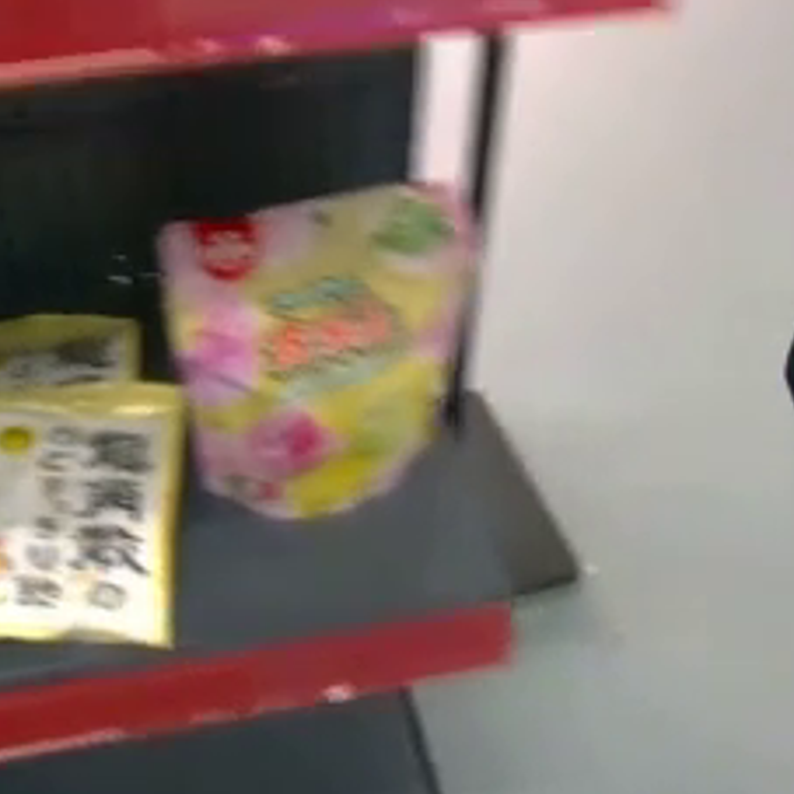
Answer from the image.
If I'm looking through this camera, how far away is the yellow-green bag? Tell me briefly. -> It's 65.4cm away.
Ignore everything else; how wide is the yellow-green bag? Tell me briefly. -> 16.2cm or so.
